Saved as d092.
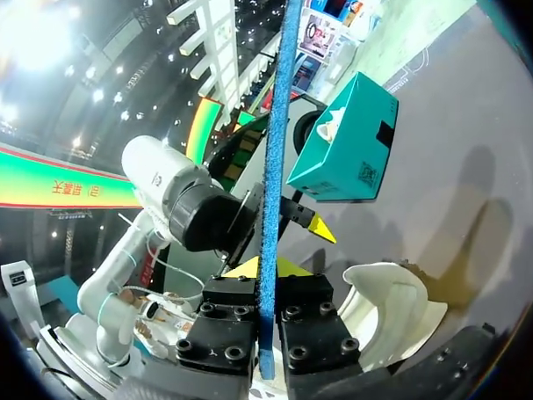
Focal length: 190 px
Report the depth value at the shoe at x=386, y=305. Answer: ~4.3 inches.
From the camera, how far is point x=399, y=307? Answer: ~4.1 inches.
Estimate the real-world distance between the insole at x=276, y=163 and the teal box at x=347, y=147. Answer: ~12.6 inches.
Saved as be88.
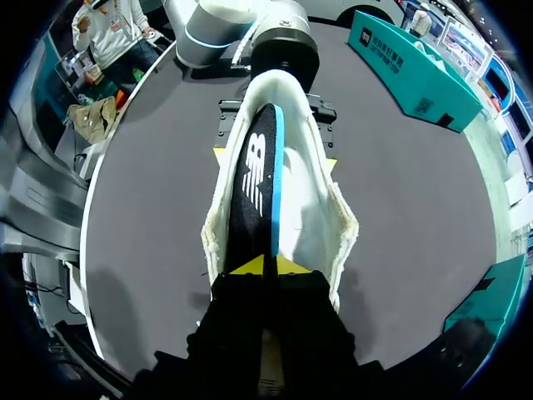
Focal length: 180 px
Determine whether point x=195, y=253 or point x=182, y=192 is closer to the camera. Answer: Point x=195, y=253.
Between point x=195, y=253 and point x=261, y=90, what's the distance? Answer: ~6.8 inches.
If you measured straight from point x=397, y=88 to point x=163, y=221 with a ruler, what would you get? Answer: ~19.3 inches.
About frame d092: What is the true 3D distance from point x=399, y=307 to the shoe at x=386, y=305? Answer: ~0.5 inches.
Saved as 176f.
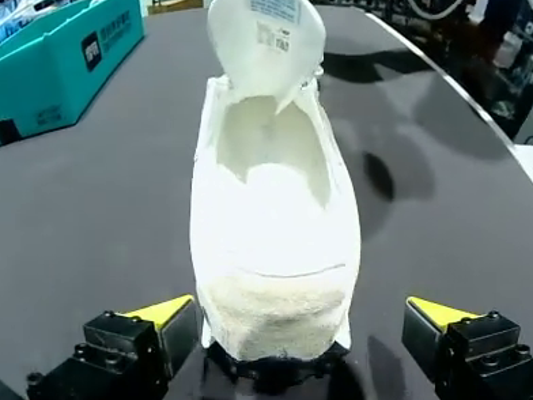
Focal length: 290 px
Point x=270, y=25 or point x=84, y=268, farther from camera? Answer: Point x=84, y=268.
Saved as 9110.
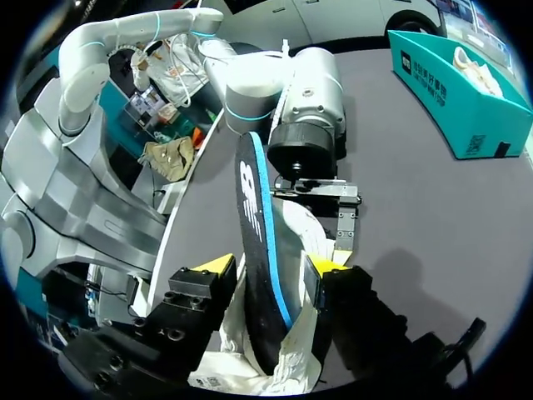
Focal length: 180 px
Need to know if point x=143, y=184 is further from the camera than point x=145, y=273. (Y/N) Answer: Y.
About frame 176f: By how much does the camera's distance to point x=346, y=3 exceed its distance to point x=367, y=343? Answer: ~69.5 inches.
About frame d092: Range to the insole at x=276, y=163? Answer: ~2.7 inches.
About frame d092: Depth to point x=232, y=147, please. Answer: ~107.7 inches.
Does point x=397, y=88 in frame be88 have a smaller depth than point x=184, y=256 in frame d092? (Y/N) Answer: Y.
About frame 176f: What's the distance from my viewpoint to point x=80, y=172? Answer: ~10.8 inches.
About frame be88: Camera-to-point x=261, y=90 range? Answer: ~4.2 inches.
